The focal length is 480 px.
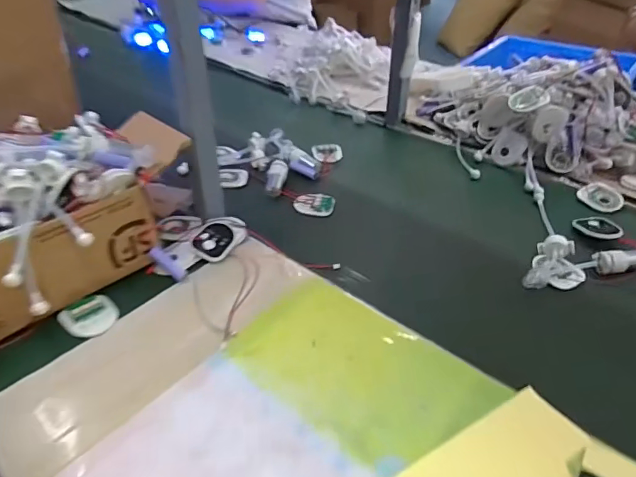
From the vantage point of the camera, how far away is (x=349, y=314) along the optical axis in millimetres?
518

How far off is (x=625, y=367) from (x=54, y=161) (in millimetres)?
701

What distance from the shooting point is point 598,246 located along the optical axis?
2.054 ft

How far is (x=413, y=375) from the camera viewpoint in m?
0.448

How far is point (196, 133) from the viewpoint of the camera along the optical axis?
0.564m

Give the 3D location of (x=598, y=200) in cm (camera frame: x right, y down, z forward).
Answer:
(41.8, -5.7, 71.5)

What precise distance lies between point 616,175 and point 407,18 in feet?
1.409

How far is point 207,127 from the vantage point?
56.6cm

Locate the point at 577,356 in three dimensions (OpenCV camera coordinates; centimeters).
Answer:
(34.4, 15.6, 63.6)

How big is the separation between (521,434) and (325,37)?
0.970 metres

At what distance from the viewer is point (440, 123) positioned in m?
0.890

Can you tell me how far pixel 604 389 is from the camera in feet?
2.012

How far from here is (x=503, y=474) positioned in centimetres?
37.7

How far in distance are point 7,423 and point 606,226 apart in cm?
72.2

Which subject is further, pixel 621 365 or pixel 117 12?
pixel 117 12

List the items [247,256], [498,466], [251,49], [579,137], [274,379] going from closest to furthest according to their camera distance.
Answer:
[498,466] → [274,379] → [247,256] → [579,137] → [251,49]

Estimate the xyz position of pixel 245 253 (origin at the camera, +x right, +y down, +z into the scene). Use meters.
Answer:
(-0.091, 0.018, 0.596)

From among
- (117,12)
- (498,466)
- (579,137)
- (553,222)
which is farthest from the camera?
(117,12)

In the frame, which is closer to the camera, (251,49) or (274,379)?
(274,379)

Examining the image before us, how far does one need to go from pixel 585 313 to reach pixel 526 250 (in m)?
0.115

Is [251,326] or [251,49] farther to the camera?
[251,49]

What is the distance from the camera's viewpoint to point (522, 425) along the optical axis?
0.412m

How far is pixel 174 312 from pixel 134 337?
0.046 metres
